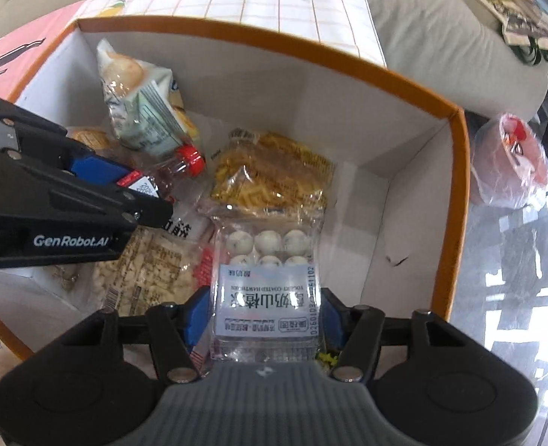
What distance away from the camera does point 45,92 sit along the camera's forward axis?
0.148m

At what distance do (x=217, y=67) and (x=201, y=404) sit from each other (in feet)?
0.636

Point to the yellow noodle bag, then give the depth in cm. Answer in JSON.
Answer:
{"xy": [270, 176], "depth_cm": 19.5}

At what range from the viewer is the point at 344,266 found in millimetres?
217

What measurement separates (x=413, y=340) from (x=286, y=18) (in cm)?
37.6

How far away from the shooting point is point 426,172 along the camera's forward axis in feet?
0.537

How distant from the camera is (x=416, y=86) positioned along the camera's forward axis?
133 millimetres

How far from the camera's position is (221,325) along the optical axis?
0.394ft

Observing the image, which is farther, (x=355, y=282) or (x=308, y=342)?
(x=355, y=282)

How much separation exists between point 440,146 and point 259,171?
0.124m

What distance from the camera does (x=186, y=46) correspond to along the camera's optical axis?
0.515 feet

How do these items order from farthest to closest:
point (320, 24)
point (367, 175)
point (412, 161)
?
point (320, 24) > point (367, 175) > point (412, 161)

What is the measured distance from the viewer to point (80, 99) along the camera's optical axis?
19.3 cm

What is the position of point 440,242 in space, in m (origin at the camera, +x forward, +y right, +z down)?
(0.127, 0.086, 0.010)

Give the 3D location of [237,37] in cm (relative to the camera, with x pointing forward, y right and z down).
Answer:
(14.3, -2.1, -11.2)

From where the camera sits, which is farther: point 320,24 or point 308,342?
point 320,24

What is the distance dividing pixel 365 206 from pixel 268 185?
91 mm

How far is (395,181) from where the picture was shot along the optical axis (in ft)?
0.721
